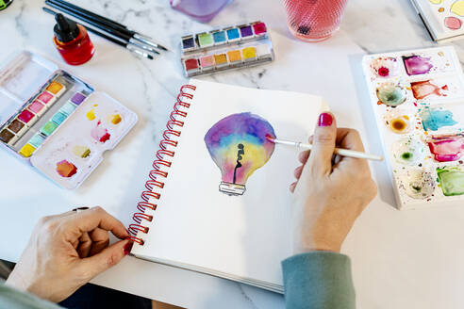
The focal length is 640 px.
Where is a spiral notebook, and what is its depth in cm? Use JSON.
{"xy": [223, 183], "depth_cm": 65.9}
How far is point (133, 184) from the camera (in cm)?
68.7
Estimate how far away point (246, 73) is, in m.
0.734
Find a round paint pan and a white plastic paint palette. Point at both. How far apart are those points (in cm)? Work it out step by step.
Round paint pan: at (418, 184), depth ≈ 65.5 cm
White plastic paint palette: at (84, 139), depth ≈ 70.1 cm
Offset in the image plane ≈ 35.7 cm
Depth offset = 70.1 − 65.5 = 4.6 cm
Distance = √(offset in the image plane² + depth offset²) = √(35.7² + 4.6²) = 36.0 cm
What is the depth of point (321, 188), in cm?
60.6
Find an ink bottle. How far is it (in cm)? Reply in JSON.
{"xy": [72, 40], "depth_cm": 71.4}
